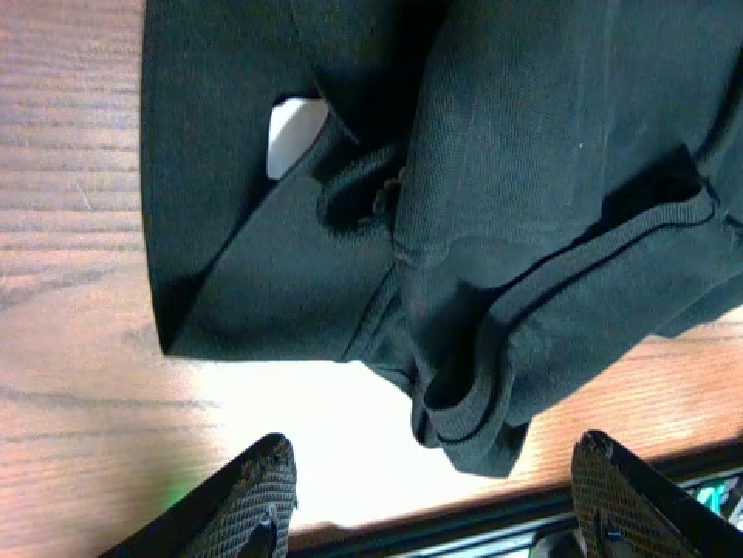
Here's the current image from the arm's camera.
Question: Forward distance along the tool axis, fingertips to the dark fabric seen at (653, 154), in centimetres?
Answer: 15.4 centimetres

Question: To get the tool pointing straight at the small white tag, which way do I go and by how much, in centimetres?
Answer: left 4.6 centimetres and up 4.7 centimetres

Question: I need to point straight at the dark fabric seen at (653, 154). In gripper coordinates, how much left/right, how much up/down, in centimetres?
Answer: right 9.7 centimetres and up 2.4 centimetres

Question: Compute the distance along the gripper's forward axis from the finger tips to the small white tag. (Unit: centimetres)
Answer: 10.8 centimetres

